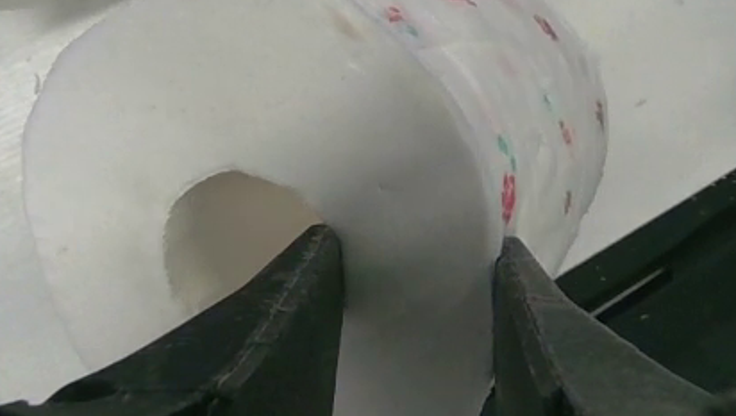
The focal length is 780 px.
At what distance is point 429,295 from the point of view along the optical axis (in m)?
0.141

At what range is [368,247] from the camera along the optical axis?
5.58 inches

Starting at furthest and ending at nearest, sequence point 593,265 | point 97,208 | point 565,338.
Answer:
point 593,265, point 97,208, point 565,338

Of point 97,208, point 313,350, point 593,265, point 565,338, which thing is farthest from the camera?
point 593,265

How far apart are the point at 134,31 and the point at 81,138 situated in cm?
2.7

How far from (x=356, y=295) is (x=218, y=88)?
4.5 centimetres

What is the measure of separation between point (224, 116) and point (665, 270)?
0.312 meters

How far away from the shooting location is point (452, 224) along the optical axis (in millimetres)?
134

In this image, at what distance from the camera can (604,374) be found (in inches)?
3.14

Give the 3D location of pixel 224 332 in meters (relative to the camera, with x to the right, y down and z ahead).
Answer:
(-0.017, 0.015, 0.096)

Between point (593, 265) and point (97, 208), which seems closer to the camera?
point (97, 208)

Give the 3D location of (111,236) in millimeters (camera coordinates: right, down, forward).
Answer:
(-52, 6, 163)

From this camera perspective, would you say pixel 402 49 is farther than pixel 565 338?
Yes

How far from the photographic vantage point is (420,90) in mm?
128

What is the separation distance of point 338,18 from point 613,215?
0.945 ft

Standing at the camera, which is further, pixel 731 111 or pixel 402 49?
pixel 731 111

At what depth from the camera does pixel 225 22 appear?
136 millimetres

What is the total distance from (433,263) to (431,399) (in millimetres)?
28

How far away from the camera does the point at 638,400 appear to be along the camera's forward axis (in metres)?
0.071

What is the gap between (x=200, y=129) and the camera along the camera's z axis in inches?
5.74

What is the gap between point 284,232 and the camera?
0.161 m

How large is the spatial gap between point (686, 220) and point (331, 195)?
306 mm

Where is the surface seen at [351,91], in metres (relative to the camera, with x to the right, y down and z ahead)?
(-0.003, -0.020, 0.132)
